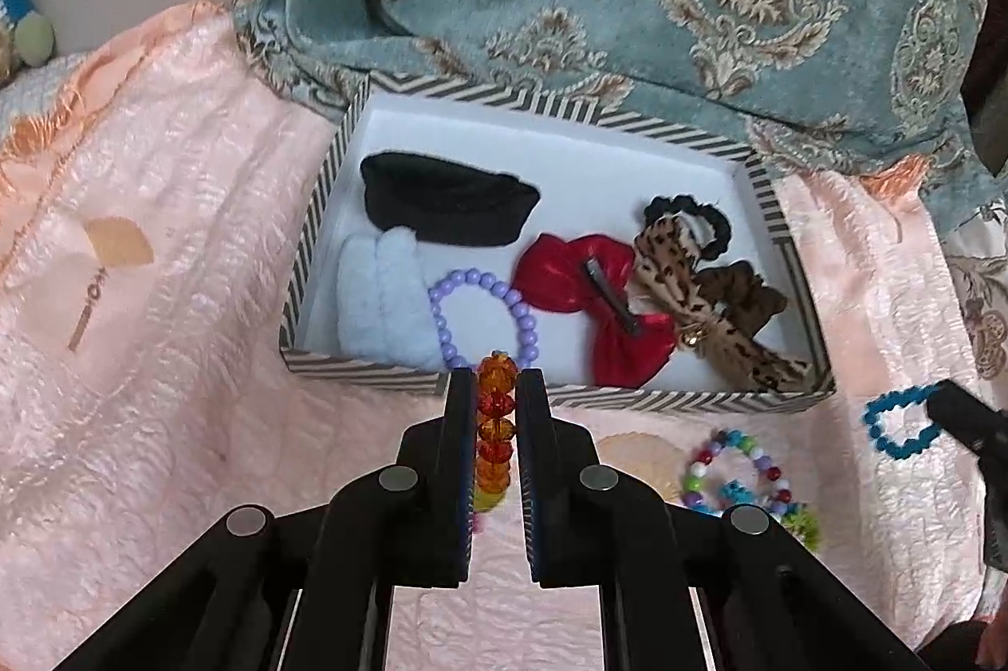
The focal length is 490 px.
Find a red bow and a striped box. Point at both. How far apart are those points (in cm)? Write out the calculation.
Red bow: at (553, 281), depth ≈ 29.1 cm
Striped box: at (309, 364), depth ≈ 22.5 cm
Gap across the image ≈ 13.1 cm
Depth gap = 29.1 − 22.5 = 6.6 cm
Straight-line distance = √(gap across the image² + depth gap²) = √(13.1² + 6.6²) = 14.7 cm
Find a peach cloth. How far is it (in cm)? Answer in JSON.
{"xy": [128, 461], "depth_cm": 16.8}
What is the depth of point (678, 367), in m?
0.28
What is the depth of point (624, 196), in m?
0.36
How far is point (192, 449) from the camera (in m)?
0.19
